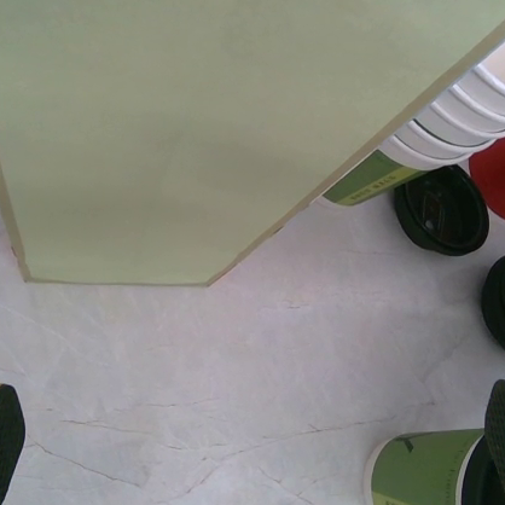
If this photo were mirrored horizontally, on which side of the gripper would the takeout coffee at pixel <421, 474> appear, right or left?
left

Of the two upright gridlines in a rule-of-thirds overlay, which one, left or right, is closer to the takeout coffee at pixel <421, 474>?
right

